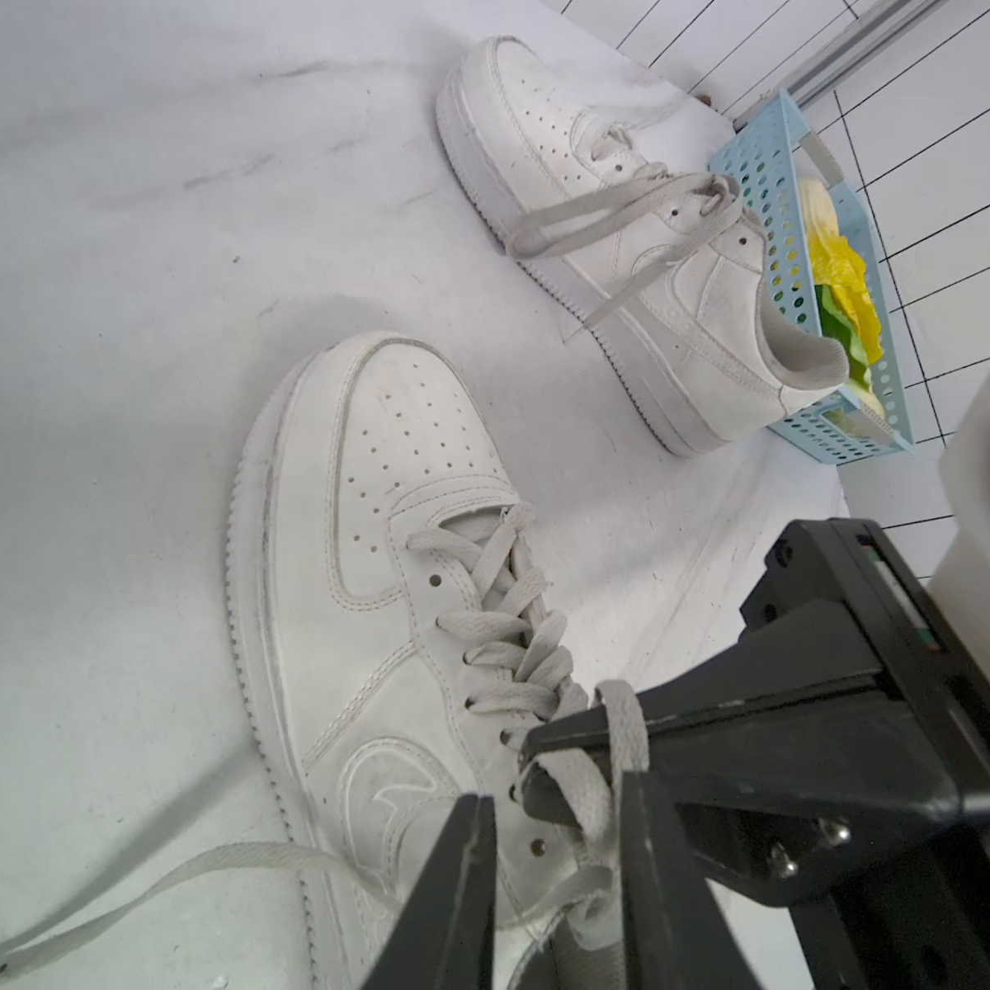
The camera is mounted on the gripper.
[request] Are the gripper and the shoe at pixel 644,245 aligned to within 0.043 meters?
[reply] No
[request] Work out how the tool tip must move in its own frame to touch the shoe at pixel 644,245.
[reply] 0.066 meters right; 0.066 meters up; 0.271 meters forward
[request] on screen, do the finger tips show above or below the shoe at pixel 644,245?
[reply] Below
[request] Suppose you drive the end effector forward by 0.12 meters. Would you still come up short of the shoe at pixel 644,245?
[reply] Yes
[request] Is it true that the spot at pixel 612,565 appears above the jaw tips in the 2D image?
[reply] Yes
